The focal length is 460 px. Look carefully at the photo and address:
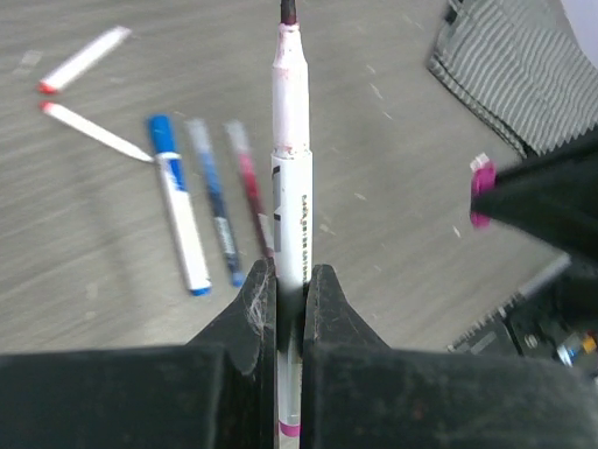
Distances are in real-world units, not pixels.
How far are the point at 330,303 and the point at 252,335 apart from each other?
0.02 metres

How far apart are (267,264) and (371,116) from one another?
1.156 feet

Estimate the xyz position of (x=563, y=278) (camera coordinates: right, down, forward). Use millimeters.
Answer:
(309, 63, 534)

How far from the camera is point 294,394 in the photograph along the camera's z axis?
127mm

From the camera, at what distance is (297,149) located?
0.10 meters

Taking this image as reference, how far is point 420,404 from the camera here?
0.03 metres

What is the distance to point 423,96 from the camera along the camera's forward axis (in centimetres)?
49.5

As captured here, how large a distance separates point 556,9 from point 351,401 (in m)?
0.76

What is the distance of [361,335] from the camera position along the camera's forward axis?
88 millimetres

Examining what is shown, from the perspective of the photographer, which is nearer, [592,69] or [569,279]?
[569,279]

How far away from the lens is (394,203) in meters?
0.46

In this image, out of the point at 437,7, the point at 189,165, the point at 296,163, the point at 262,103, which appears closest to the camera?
the point at 296,163

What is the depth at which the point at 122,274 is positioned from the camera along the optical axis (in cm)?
33.7

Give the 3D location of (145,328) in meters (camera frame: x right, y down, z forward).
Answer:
(-0.115, 0.077, 0.339)

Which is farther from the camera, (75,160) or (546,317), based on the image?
(546,317)

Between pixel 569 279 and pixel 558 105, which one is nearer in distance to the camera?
pixel 569 279

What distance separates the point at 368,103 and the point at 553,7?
37.4 cm

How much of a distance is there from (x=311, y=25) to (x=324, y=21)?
0.053 feet

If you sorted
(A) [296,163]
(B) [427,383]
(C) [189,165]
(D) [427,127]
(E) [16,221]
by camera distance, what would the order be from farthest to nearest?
(D) [427,127], (C) [189,165], (E) [16,221], (A) [296,163], (B) [427,383]

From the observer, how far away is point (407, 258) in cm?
45.6

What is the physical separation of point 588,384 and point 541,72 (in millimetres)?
644

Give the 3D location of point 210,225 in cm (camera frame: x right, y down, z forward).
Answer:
(-7.2, 0.1, 37.1)

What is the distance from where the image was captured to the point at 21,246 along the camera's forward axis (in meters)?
0.31
